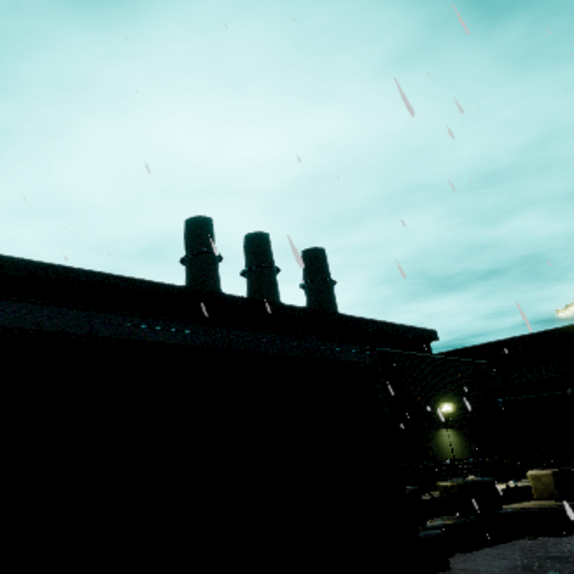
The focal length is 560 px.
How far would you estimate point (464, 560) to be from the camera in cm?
1751

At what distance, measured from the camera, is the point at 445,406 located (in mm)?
25652

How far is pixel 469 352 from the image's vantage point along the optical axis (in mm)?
52578

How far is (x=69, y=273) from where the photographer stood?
72.4ft

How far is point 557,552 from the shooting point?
18.4m

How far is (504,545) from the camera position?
66.2ft

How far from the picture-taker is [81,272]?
22524 millimetres

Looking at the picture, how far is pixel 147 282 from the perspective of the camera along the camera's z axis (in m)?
25.0

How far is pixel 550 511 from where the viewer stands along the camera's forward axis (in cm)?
2149

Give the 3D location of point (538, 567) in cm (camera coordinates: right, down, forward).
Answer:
(562, 645, 1605)
